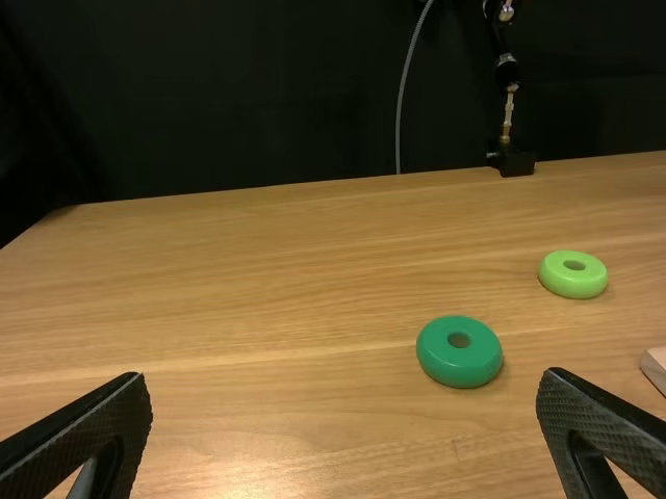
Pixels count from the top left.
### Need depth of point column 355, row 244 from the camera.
44.5 centimeters

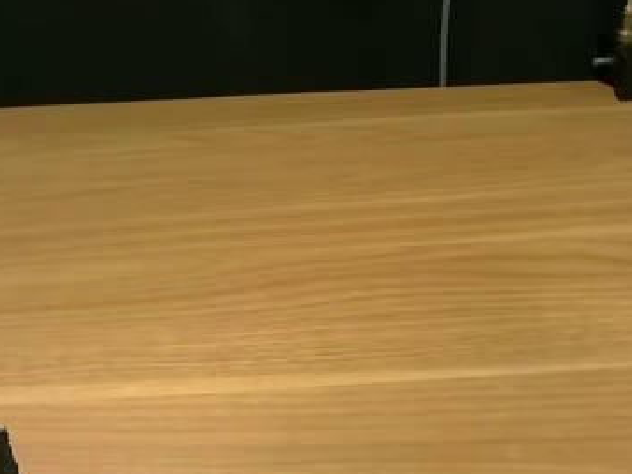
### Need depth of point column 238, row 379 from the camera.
31.7 centimeters

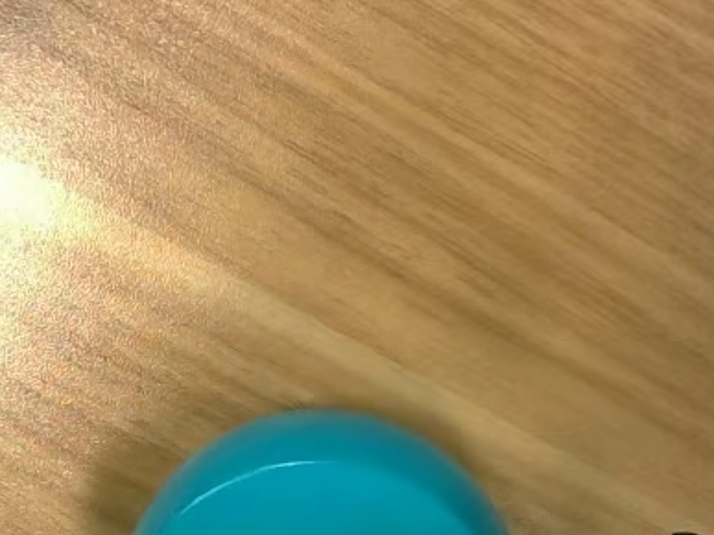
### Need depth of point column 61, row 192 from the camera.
11.1 centimeters

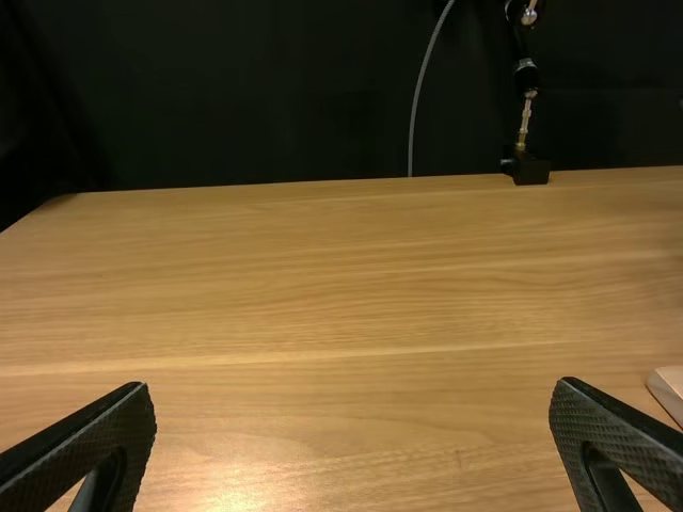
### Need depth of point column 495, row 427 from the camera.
25.2 centimeters

